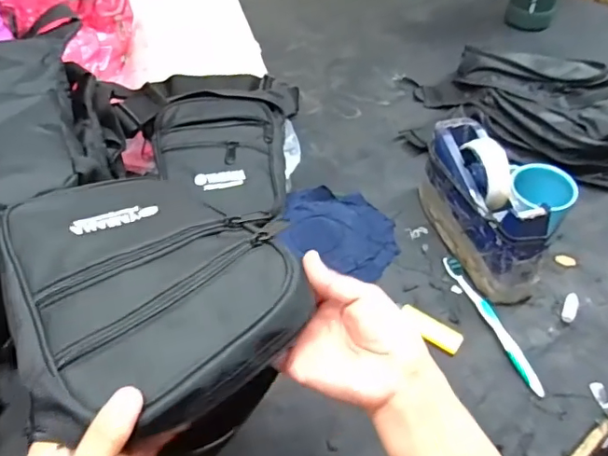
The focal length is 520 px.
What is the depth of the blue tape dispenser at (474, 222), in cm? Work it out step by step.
Edges: (434, 129), (532, 294)
True size across the view ≈ 22.7 cm
Apparent size = √((532 - 434)² + (294 - 129)²) = 192 px
Depth = focal length · true size / apparent size = 520 · 22.7 / 192 = 61.5 cm
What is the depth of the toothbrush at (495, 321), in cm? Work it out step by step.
Edges: (446, 257), (544, 396)
True size across the view ≈ 18.5 cm
Apparent size = √((544 - 446)² + (396 - 257)²) = 170 px
Depth = focal length · true size / apparent size = 520 · 18.5 / 170 = 56.6 cm
